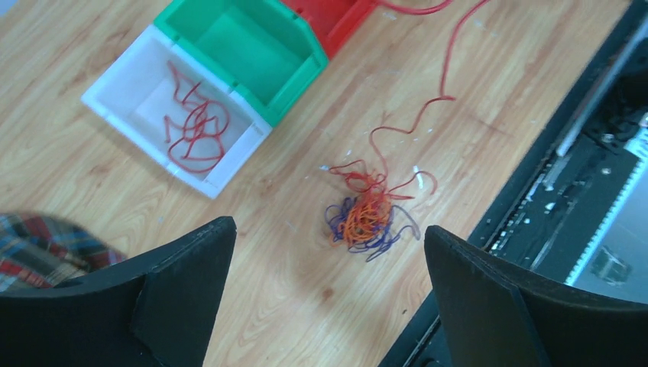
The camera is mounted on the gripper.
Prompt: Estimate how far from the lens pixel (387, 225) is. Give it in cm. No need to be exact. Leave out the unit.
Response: 45

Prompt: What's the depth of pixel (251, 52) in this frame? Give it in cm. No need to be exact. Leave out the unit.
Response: 47

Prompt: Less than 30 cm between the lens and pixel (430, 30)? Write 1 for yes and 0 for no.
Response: 0

